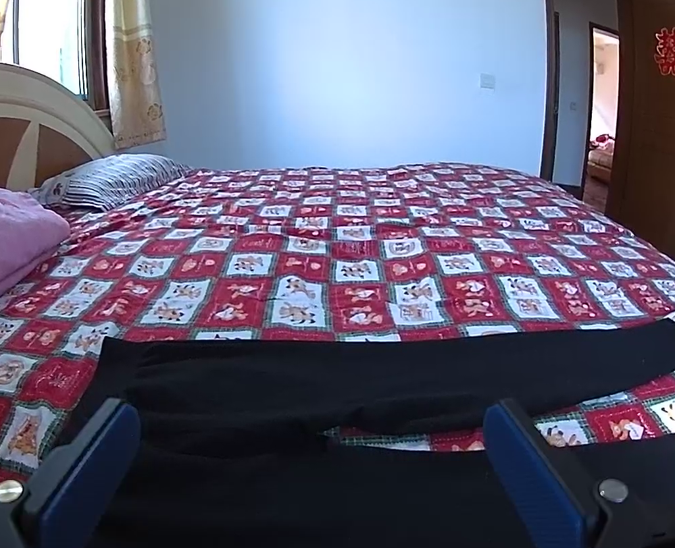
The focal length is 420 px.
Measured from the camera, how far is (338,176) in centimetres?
148.4

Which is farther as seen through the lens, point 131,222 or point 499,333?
point 131,222

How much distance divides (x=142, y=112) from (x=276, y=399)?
181.2 centimetres

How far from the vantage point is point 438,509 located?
0.939 feet

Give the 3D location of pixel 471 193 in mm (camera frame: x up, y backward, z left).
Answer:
(265, -1294, -441)

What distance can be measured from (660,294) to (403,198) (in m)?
0.76

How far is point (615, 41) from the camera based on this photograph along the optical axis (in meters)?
3.41

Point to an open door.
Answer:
[666,108]

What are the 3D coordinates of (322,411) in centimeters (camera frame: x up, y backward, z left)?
(-12.9, -37.3, 1.3)

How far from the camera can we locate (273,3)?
204.9cm

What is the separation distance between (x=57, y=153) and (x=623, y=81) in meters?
3.54

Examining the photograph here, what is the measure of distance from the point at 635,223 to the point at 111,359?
3.23m

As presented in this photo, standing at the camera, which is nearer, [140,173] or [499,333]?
[499,333]

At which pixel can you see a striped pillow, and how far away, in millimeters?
(112, 179), 1193 millimeters

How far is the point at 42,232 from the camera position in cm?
71.4

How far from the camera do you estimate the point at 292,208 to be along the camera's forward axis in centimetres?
106.3

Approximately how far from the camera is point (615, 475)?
0.29 metres

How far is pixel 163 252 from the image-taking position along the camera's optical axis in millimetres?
778

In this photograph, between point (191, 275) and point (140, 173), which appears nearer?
point (191, 275)
